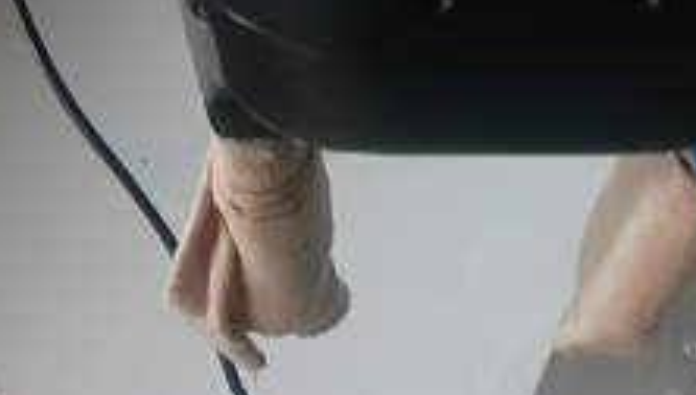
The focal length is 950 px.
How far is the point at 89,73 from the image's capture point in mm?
1631

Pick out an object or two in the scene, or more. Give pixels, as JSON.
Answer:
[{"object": "black cable", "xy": [114, 167]}]

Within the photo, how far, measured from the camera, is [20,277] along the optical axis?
1451 millimetres

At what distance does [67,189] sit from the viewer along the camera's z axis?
152.5 centimetres

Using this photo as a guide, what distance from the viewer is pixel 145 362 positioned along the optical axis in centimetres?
130.2

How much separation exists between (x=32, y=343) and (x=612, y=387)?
46.01 inches

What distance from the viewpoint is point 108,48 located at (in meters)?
1.651

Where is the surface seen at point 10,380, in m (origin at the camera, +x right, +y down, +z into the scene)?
(-0.467, 0.256, 1.349)

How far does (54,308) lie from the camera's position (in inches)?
55.03

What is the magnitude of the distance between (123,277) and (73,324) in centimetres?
9.5

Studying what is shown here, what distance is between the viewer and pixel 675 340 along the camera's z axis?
1.158 ft

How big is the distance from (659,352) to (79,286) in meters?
1.172

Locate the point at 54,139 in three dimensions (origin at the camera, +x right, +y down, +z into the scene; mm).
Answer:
(-476, -93, 1594)

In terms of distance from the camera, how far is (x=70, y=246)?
4.778 ft
